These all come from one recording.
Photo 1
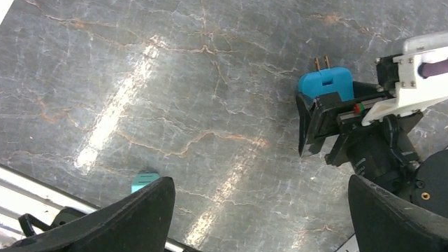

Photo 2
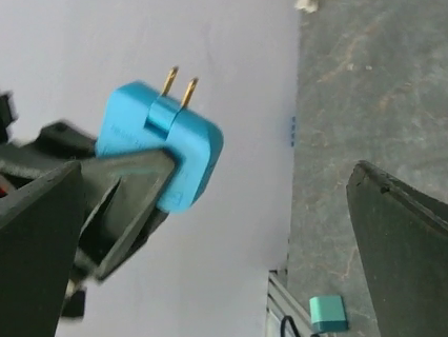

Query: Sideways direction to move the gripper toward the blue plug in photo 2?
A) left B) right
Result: A
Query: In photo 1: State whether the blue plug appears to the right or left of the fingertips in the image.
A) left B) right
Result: B
